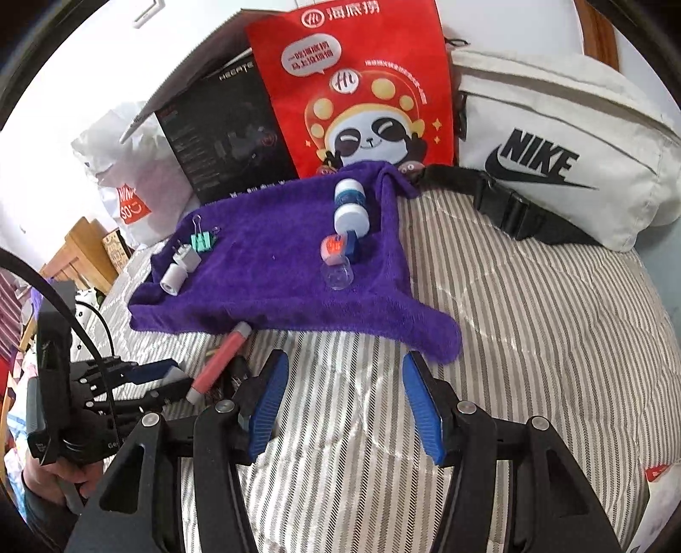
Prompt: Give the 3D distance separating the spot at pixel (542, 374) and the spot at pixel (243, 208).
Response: 411mm

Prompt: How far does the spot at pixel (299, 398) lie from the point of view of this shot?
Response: 182mm

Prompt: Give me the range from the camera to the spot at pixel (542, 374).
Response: 144mm

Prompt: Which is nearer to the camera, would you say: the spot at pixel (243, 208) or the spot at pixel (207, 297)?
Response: the spot at pixel (207, 297)

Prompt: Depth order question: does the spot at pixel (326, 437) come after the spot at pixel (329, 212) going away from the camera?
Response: no

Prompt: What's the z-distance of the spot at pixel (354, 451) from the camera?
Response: 148mm

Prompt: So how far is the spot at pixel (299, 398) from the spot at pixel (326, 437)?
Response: 38mm

